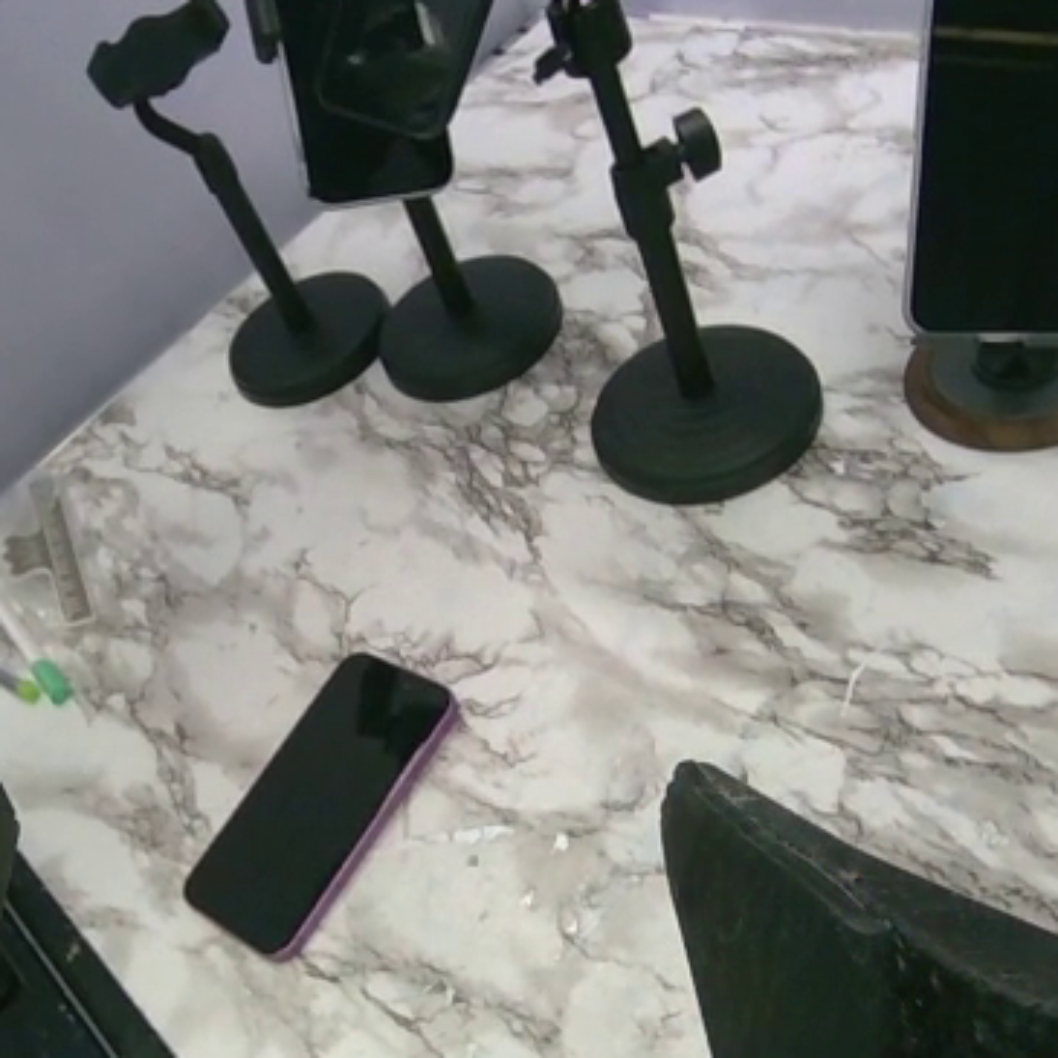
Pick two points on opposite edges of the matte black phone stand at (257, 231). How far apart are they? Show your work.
Real span ≈ 22.4 cm
Opposite edges: (156, 17), (333, 389)
Span in pixels = √((333 − 156)² + (389 − 17)²) = 412 px
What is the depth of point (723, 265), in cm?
64.1
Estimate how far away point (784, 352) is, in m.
0.56
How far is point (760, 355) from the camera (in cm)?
56.8
